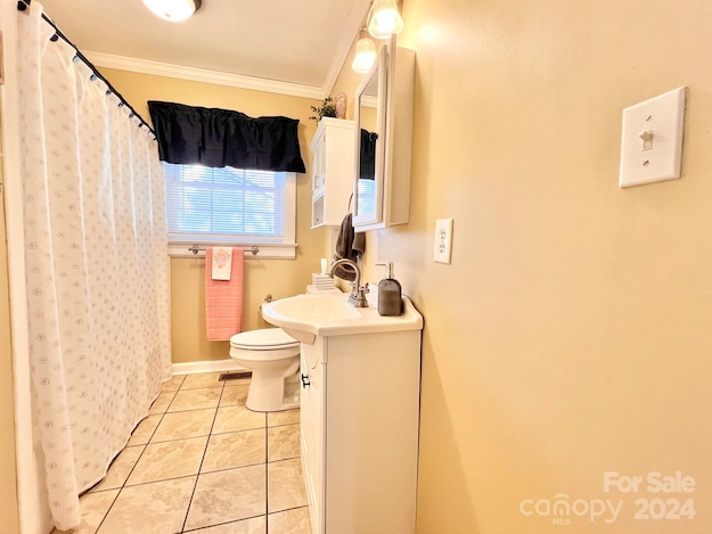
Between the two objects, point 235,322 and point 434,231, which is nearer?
point 434,231

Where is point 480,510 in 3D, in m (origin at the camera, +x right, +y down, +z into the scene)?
(0.32, 0.63, 0.79)

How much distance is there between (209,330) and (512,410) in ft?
7.58

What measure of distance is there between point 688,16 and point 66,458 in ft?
6.42

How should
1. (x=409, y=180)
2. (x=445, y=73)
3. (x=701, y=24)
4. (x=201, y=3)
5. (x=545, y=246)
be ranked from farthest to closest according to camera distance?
(x=201, y=3) > (x=409, y=180) > (x=445, y=73) > (x=545, y=246) > (x=701, y=24)

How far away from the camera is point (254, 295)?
8.52ft

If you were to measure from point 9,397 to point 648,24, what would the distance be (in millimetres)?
1762

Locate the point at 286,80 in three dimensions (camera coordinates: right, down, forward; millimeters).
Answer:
(-562, -1517, 2467)

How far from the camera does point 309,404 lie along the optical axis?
1.24 metres

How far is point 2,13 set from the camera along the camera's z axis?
0.93m

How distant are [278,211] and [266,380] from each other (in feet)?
4.53

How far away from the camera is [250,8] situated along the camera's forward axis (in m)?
1.72

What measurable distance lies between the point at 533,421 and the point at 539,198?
18.2 inches

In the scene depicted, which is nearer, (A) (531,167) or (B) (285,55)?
(A) (531,167)

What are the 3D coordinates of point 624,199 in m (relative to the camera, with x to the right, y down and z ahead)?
(0.42, -0.10, 0.47)

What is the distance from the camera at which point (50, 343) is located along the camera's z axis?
3.50ft

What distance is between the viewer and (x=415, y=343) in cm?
107

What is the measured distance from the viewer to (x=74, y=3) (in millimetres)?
1718

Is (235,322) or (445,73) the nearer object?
(445,73)

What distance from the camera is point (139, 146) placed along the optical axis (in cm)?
193

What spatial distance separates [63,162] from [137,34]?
1392 mm

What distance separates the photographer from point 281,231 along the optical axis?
263 cm

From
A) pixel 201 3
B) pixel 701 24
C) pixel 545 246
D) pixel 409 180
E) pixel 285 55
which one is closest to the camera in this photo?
pixel 701 24
